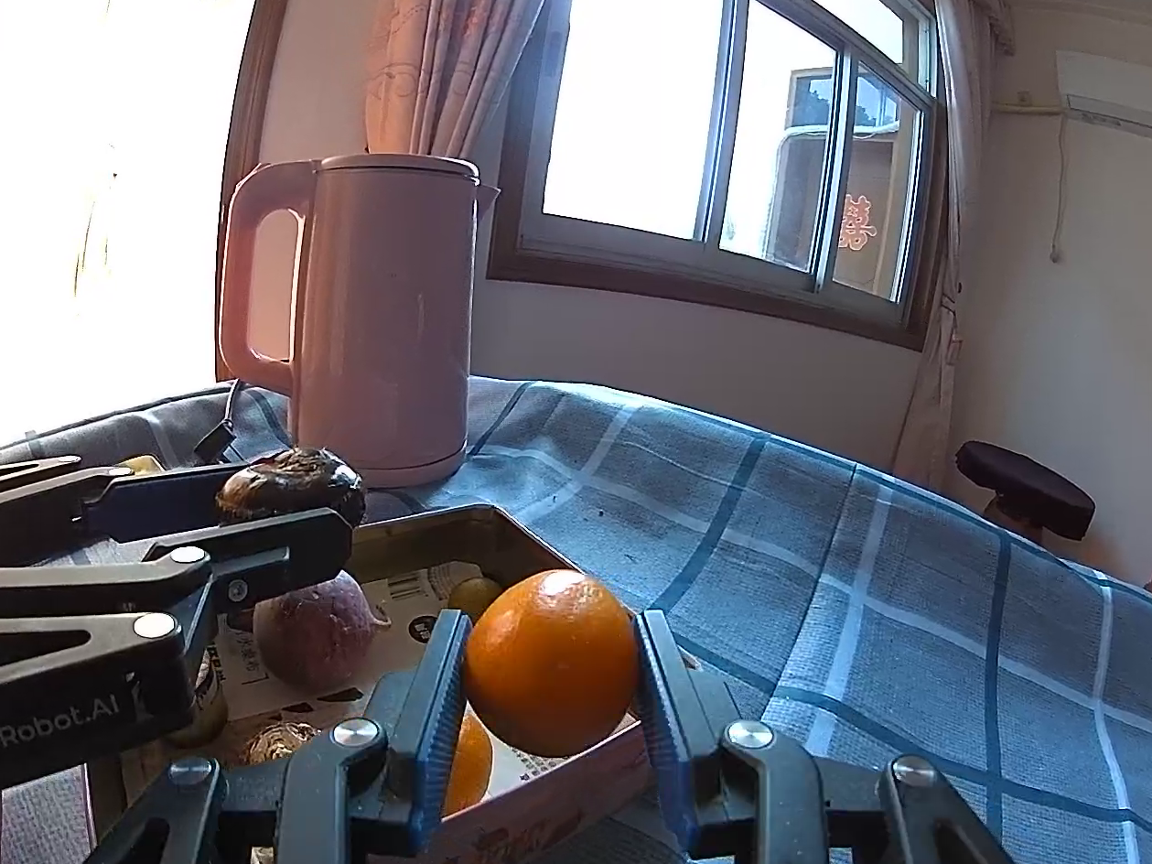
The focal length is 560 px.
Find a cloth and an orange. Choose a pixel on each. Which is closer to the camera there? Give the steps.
Cloth: pixel (862, 616), depth ≈ 28.5 cm
Orange: pixel (552, 653), depth ≈ 9.7 cm
Comparison: 9.7 < 28.5
Closer: orange
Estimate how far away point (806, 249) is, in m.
1.586
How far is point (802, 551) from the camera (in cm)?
32.8
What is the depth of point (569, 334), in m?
1.235
